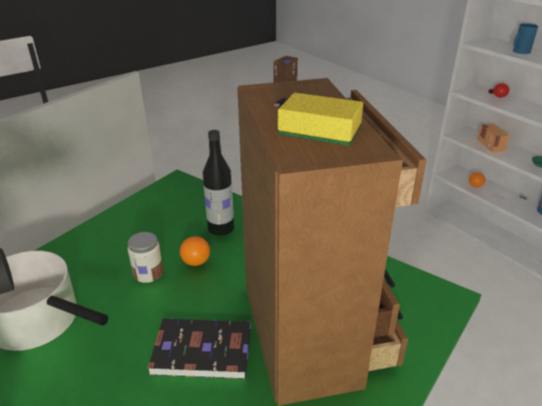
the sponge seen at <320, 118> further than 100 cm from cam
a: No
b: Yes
a

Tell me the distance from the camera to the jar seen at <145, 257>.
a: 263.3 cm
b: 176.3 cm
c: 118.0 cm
c

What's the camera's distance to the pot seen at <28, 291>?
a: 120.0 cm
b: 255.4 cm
a

